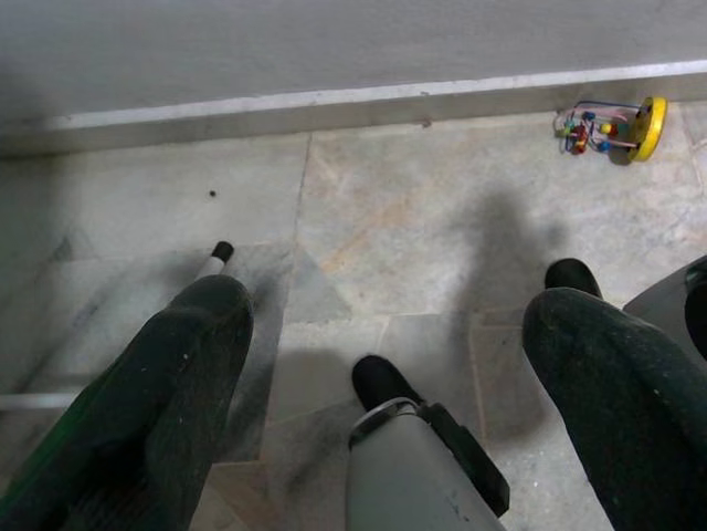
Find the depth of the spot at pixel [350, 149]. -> 68.6 centimeters
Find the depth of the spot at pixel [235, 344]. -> 9.1 centimeters
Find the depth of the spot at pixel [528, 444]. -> 62.4 centimeters
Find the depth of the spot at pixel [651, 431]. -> 6.4 centimeters
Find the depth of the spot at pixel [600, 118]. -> 65.6 centimeters
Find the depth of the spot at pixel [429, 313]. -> 65.4 centimeters
